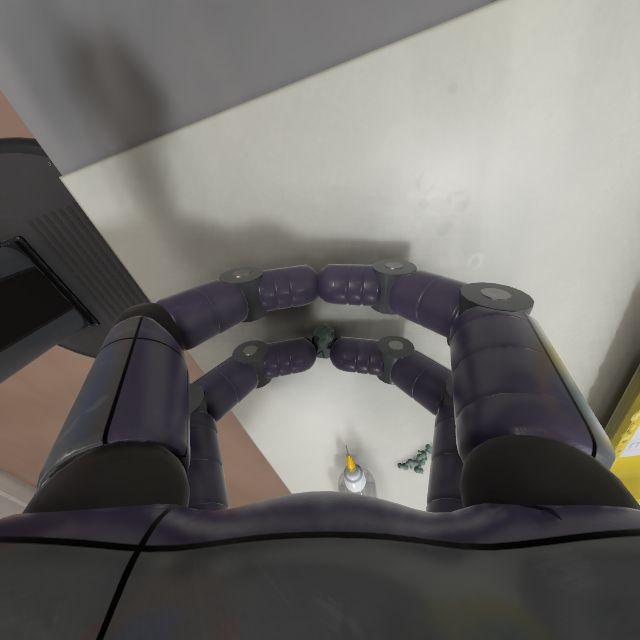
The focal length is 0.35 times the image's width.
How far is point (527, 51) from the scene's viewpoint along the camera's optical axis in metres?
0.092

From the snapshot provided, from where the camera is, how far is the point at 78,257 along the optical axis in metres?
0.622

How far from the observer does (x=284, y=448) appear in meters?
0.225

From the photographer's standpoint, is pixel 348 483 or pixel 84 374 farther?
pixel 84 374

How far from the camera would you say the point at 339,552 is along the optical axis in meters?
0.025

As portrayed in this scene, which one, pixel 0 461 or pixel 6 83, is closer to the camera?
pixel 6 83

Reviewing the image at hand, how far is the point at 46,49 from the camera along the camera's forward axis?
9.3 centimetres

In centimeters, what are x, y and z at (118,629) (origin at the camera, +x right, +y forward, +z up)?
(-1.8, 2.2, -2.7)

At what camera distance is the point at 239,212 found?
0.121 m

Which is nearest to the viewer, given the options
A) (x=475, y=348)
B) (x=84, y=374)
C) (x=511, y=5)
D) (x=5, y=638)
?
(x=5, y=638)

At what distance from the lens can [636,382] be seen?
0.169 meters

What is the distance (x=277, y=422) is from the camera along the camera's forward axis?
20.5 centimetres

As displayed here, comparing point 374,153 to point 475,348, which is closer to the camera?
point 475,348

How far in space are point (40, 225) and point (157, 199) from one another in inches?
29.52

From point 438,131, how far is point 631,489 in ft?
1.154

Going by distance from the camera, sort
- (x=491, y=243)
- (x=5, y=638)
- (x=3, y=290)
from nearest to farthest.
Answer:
(x=5, y=638)
(x=491, y=243)
(x=3, y=290)

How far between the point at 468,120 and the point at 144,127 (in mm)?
133

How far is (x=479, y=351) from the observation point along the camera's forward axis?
6.2 cm

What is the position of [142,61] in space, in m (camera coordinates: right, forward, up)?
(-0.066, 0.094, 0.096)

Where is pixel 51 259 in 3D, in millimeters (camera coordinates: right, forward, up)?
(-664, 626, 150)

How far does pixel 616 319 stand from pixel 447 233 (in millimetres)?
126

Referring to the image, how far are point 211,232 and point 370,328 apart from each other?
0.103 metres

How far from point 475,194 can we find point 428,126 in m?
0.037
